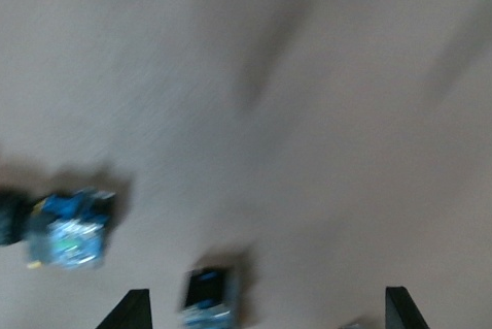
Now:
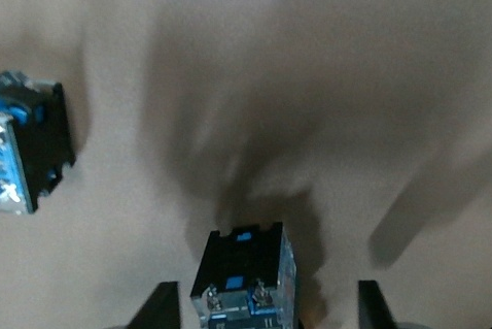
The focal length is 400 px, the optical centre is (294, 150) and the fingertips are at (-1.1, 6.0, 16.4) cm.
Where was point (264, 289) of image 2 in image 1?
[219, 306]
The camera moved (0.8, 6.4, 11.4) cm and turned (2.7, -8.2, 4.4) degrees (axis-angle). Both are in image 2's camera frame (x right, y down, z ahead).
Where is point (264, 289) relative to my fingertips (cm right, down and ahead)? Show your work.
In image 1: (219, 306)
Lens distortion: small
Corrected for the turn = (219, 306) rotated by (-2.7, 8.2, -4.4) degrees = (289, 329)
Shift in y = 329 - 289 = 40 px
Pixels from centre = 329 - 150 = 179 px
Depth = (focal length · move down - pixels from centre · move ahead) / shift = (400 · 6.4 - 179 · 11.4) / 40 = (2560 - 2040.6) / 40 = 519.4 / 40 = 13.0 cm
Right of the camera = (x - centre x) · depth / focal length = (264 - 294) · 13.0 / 400 = -1.0 cm
Down from the camera = (y - centre y) · depth / focal length = (289 - 150) · 13.0 / 400 = 4.5 cm
From the fingertips = (right, down, depth) - fingertips = (-1.0, 4.5, 13.0) - (-1.1, 6.0, 16.4) = (0.1, -1.5, -3.4) cm
Between the fingers? maybe
